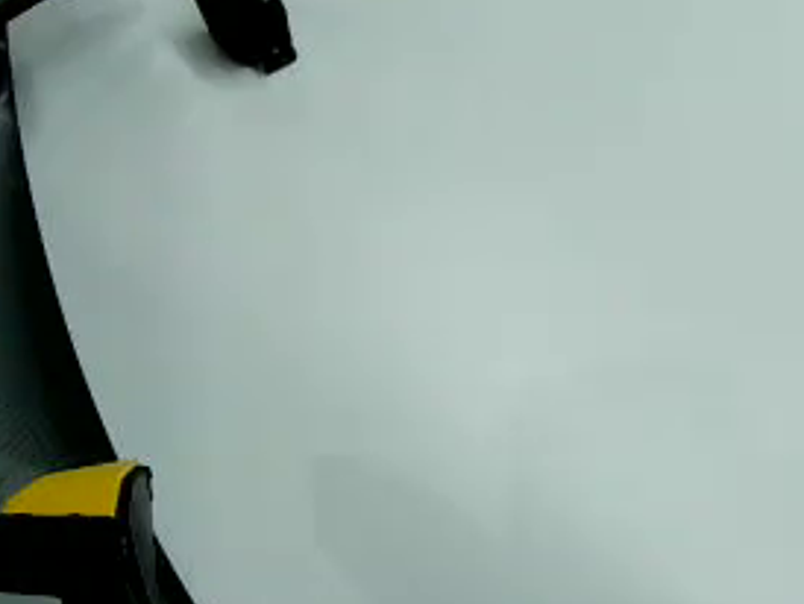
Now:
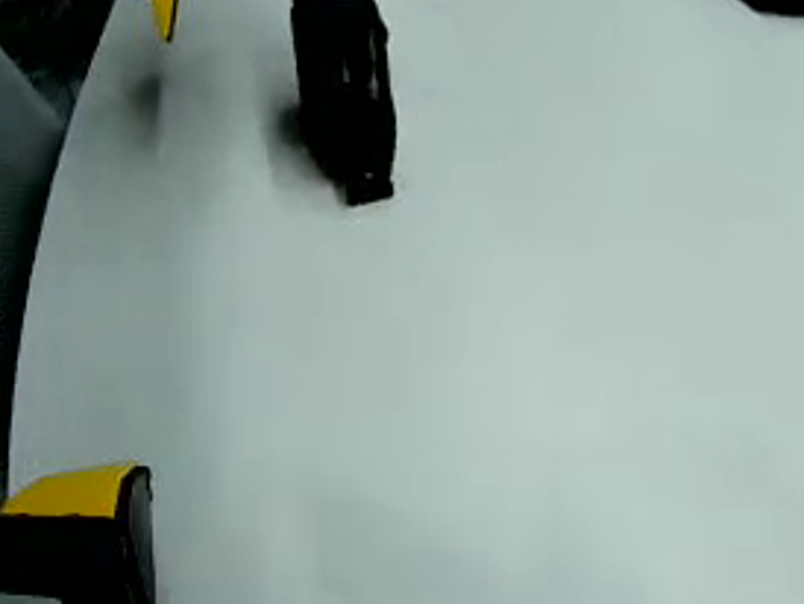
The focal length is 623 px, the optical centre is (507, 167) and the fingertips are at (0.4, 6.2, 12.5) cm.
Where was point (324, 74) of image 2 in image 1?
out of view
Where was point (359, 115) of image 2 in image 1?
[257, 11]
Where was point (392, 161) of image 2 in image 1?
[290, 38]
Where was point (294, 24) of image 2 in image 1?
out of view
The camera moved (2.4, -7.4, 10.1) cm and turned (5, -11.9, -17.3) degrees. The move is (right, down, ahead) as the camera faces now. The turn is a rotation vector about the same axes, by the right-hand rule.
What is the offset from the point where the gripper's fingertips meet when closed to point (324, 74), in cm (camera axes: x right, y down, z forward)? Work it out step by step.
In image 1: out of view, so can't triangulate
Depth by eye ~ 30.9 cm
Right of the camera ~ -9.4 cm
Down from the camera ~ -4.8 cm
Offset = (right, down, depth) - fingertips = (-9.4, -4.8, 30.9) - (0.4, 6.2, 12.5) = (-9.8, -11.0, 18.4) cm
Would closing now pinch that exact spot? no
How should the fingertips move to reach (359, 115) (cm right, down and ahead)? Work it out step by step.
In image 1: (257, 11)
Lens distortion: too large to triangulate
Depth by eye ~ 30.9 cm
Right of the camera ~ -7.5 cm
Down from the camera ~ -2.6 cm
Offset = (right, down, depth) - fingertips = (-7.5, -2.6, 30.9) - (0.4, 6.2, 12.5) = (-7.9, -8.8, 18.4) cm
Would closing now pinch that exact spot? no
